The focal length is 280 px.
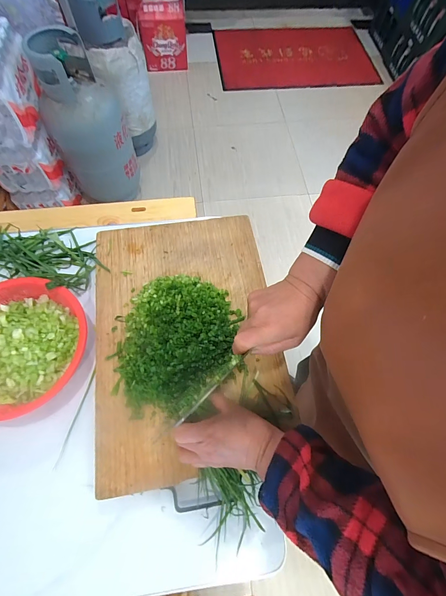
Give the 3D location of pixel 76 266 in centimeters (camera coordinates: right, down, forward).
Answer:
(-28.4, -6.2, 55.2)

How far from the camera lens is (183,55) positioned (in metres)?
2.092

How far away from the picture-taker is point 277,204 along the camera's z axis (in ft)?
5.134

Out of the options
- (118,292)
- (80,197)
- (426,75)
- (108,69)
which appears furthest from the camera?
(80,197)

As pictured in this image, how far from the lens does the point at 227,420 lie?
14.53 inches

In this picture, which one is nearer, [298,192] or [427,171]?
[427,171]

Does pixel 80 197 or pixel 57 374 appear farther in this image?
pixel 80 197

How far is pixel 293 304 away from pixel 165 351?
205 millimetres

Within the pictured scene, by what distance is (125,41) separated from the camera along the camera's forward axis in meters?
1.278

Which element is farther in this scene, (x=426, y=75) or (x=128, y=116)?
(x=128, y=116)

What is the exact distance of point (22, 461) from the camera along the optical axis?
0.432m

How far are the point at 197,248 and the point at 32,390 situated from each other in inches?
14.07

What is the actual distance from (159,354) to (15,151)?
1.230m

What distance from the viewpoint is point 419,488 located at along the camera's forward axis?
16.7cm

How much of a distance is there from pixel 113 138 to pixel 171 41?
1.410 metres

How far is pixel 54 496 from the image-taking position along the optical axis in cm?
41.2

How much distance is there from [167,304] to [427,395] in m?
0.369

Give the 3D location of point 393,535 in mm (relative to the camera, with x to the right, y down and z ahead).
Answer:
(151, 209, 251)

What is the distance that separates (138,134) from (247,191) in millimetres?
669

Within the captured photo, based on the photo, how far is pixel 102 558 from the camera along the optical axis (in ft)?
1.246

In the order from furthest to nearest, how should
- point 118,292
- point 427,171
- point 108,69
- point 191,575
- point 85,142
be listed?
point 108,69 > point 85,142 > point 118,292 > point 191,575 > point 427,171

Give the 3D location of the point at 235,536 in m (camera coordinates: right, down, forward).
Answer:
(0.017, 0.324, 0.387)

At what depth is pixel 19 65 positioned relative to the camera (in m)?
1.090
